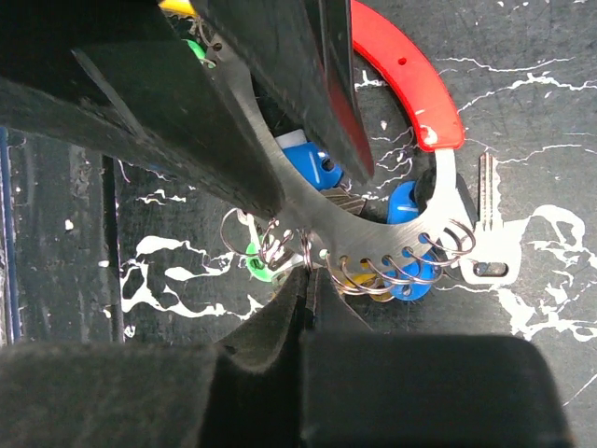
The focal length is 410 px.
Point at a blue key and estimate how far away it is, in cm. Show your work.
Pixel: (320, 172)
Opposite edges: (294, 147), (336, 185)
Apparent size = √((336 - 294)² + (185 - 147)²) = 57 px
Actual size ≈ 2.4 cm
Depth = focal length × actual size / apparent size = 410 × 2.4 / 57 = 17.3 cm
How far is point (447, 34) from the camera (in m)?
0.166
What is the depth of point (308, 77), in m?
0.090
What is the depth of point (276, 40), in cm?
8.0
